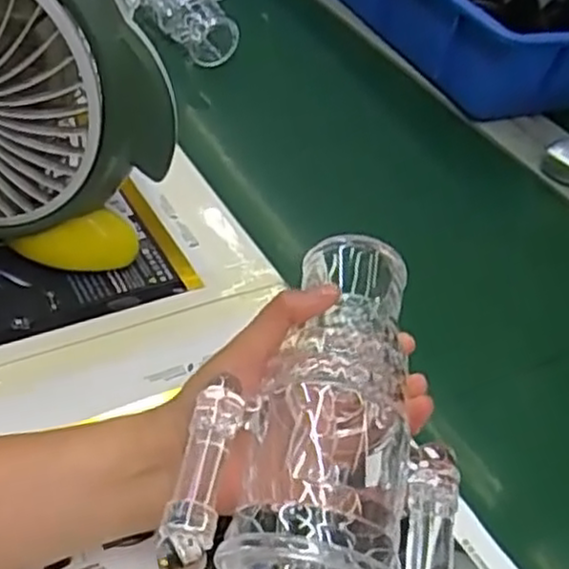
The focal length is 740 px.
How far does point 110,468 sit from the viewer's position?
1.125 feet

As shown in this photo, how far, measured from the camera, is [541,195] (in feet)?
2.460

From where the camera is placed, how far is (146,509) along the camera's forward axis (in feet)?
1.144

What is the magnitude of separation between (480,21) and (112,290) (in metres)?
0.432

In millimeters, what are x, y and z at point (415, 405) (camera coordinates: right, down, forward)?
(62, 58, 361)

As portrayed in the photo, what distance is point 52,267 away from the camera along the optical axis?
51.1 cm

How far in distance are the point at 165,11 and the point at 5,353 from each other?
1.504ft

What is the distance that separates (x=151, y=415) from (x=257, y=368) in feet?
0.190

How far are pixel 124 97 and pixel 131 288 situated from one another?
5.16 inches

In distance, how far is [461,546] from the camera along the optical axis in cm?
41.3

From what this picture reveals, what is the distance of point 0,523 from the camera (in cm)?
31.8

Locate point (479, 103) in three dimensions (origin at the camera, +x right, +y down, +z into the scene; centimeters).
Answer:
(18.9, -17.7, 76.9)

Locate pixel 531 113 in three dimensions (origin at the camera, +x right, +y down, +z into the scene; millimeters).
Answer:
(241, -168, 780)

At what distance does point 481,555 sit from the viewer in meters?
0.413

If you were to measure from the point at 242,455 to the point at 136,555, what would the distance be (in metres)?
0.094

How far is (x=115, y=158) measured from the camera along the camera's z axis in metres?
0.475

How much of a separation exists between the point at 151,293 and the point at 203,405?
0.198m

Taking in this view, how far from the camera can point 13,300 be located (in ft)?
1.619
